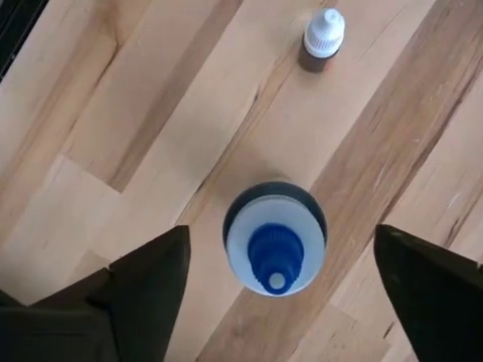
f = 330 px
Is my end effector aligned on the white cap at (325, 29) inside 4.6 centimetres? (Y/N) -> N
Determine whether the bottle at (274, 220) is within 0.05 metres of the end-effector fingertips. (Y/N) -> Y
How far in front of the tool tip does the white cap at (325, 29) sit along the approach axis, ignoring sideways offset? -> About 5.9 centimetres
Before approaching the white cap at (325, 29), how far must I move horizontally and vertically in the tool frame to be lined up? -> 2.0 centimetres to the right, 6.8 centimetres up
